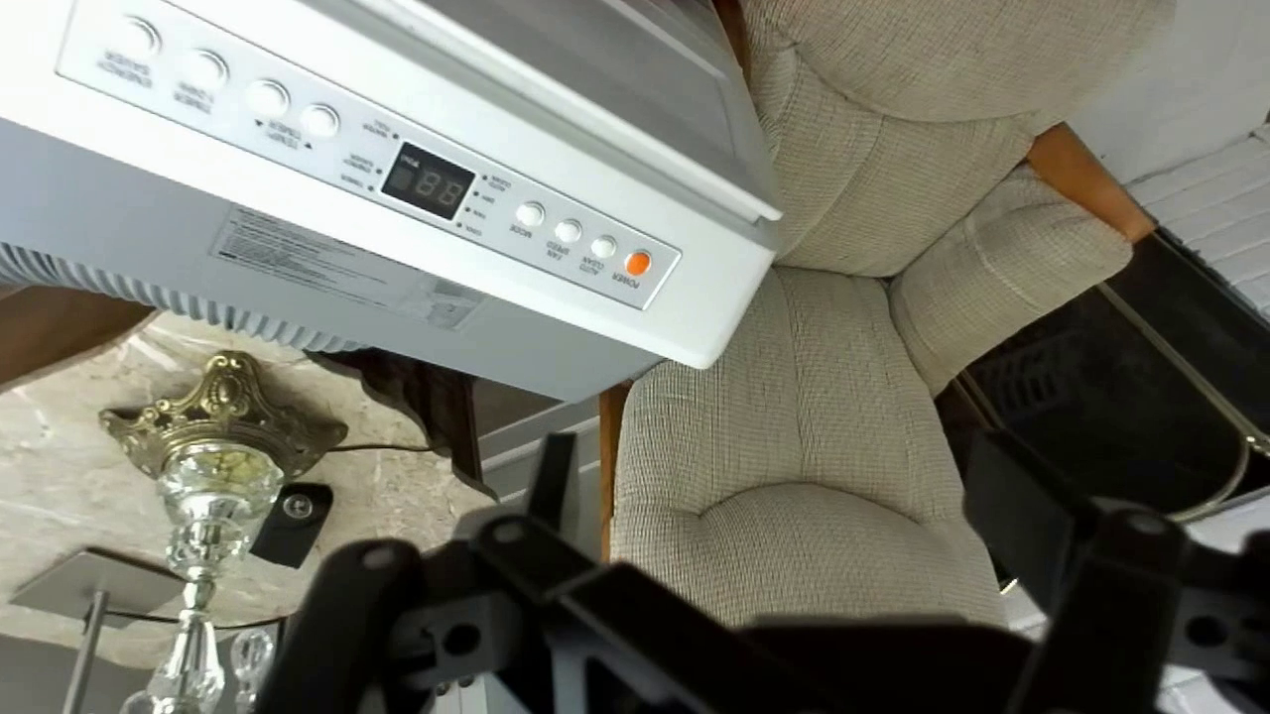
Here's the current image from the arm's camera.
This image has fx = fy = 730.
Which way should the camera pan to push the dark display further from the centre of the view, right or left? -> Right.
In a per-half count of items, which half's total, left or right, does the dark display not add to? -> Right.
